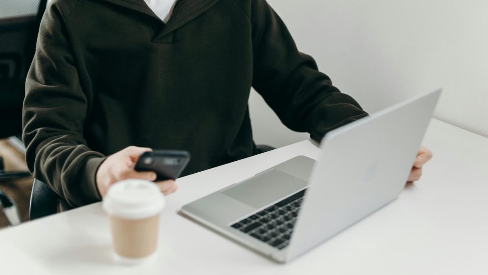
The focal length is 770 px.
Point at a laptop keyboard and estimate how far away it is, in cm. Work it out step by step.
Location: (273, 221)
Opposite edges: (248, 234), (304, 193)
Apparent span = sqrt((304 - 248)^2 + (234 - 193)^2) = 69 px
Physical span: about 10.5 cm
Distance = focal length * physical span / apparent span = 770 * 10.5 / 69 = 117.2 cm
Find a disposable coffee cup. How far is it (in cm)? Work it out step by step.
Location: (134, 219)
Opposite edges: (134, 179), (135, 263)
Apparent span = sqrt((135 - 134)^2 + (263 - 179)^2) = 84 px
Physical span: about 11.2 cm
Distance = focal length * physical span / apparent span = 770 * 11.2 / 84 = 102.7 cm
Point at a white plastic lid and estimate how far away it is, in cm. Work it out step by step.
Location: (134, 199)
Opposite edges: (103, 200), (164, 198)
Apparent span = sqrt((164 - 103)^2 + (200 - 198)^2) = 61 px
Physical span: about 7.9 cm
Distance = focal length * physical span / apparent span = 770 * 7.9 / 61 = 99.7 cm
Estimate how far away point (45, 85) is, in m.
1.365
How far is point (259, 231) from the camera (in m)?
1.129
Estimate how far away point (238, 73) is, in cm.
162.2
